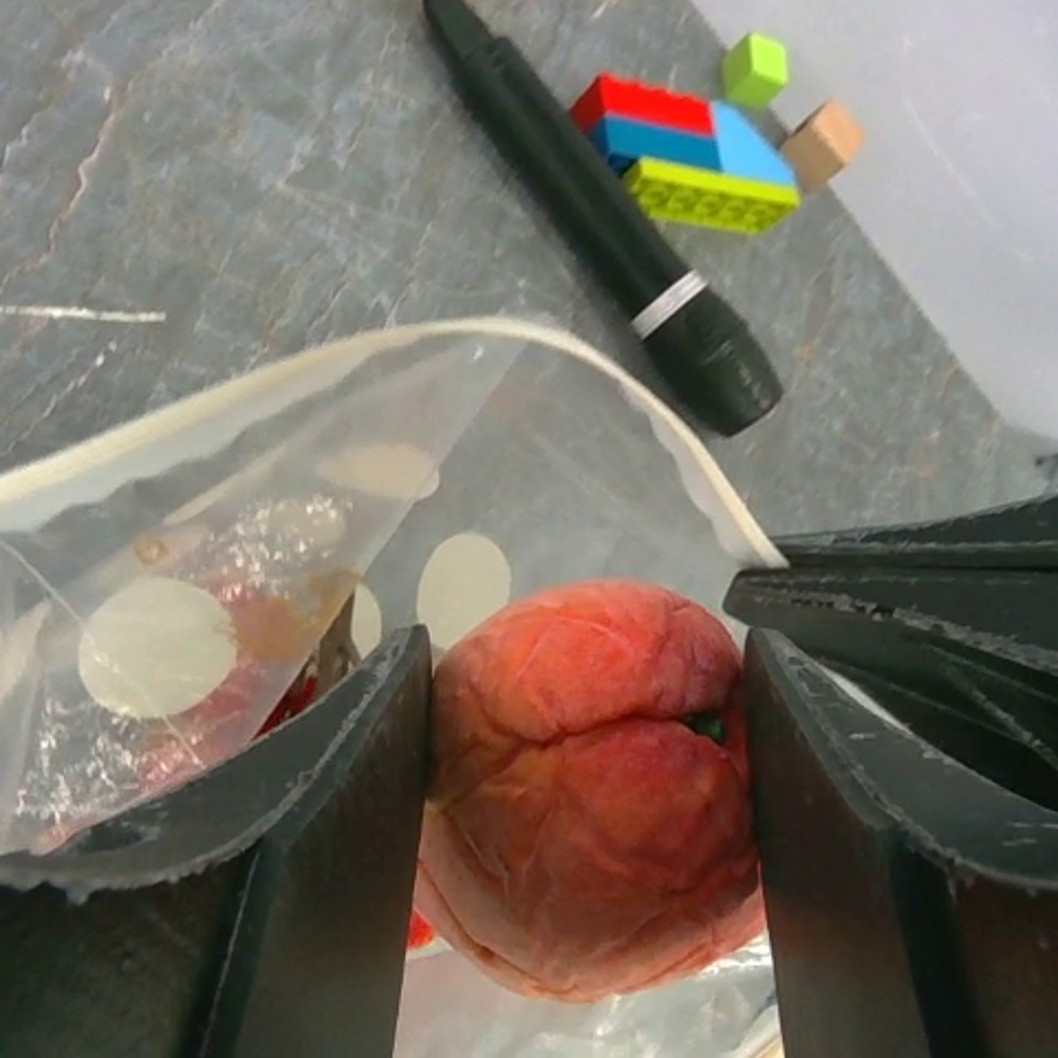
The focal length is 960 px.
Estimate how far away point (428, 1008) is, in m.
0.32
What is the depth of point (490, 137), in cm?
42.8
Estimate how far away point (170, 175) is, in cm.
35.1
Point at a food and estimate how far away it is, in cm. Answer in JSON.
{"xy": [587, 871], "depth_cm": 12.1}
